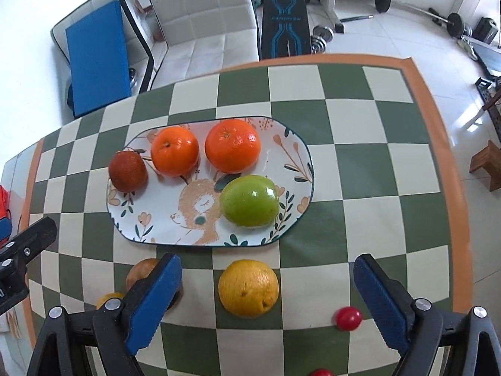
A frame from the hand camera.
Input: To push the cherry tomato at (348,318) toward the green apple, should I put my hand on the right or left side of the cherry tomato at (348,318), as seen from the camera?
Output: Right.
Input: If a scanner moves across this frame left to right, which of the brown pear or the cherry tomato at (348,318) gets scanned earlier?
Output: The brown pear.
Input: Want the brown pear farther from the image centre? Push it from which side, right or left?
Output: Right.
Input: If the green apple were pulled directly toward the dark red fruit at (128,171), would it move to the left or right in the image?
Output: Left.
